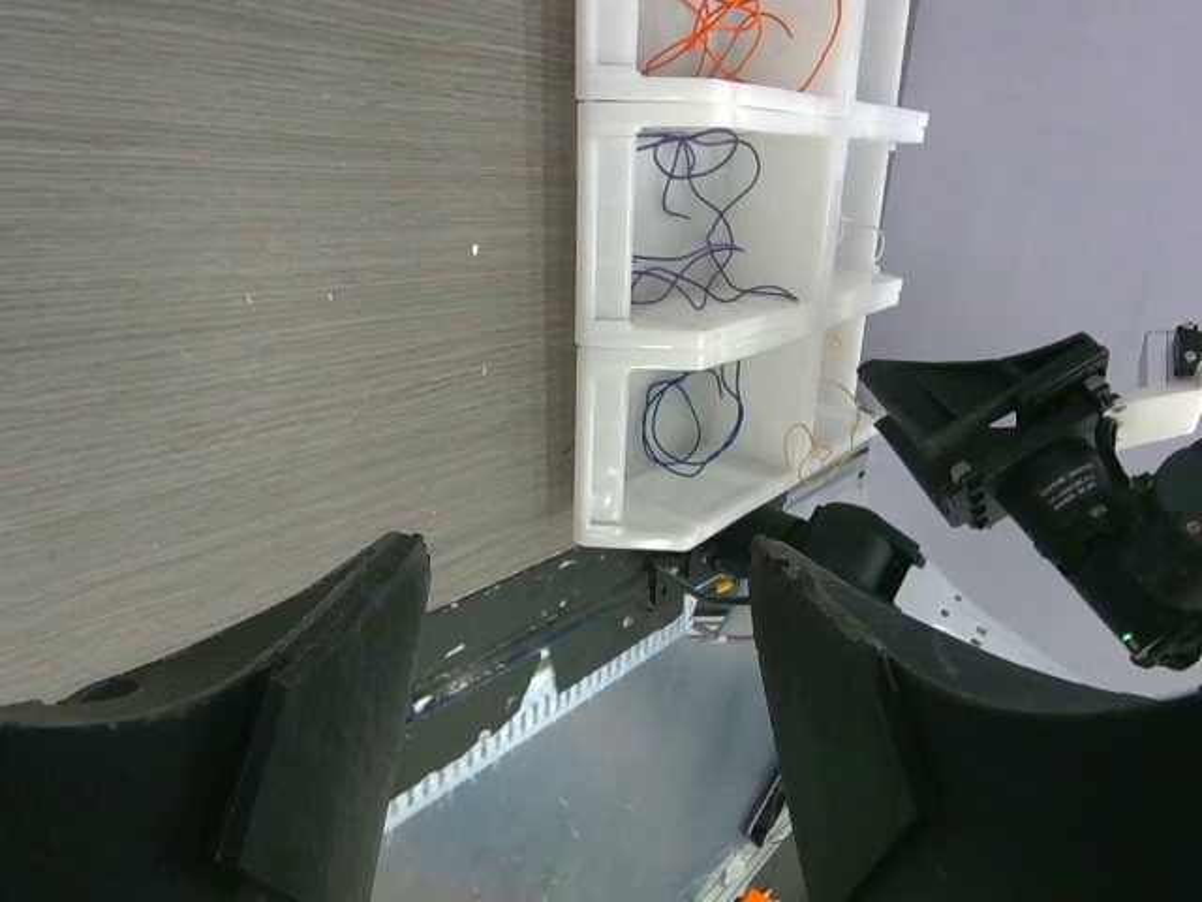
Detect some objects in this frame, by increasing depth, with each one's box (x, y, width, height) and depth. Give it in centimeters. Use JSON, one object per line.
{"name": "white plastic storage bin", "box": [577, 0, 287, 117], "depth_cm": 44.0}
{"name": "white plastic storage bin", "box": [577, 103, 270, 252], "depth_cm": 47.6}
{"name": "purple wire", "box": [631, 130, 165, 180], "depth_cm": 50.3}
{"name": "blue wire", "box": [642, 361, 104, 118], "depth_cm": 52.4}
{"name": "white plastic storage bin", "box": [826, 141, 76, 184], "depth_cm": 53.2}
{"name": "white plastic storage bin", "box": [855, 0, 56, 107], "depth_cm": 56.3}

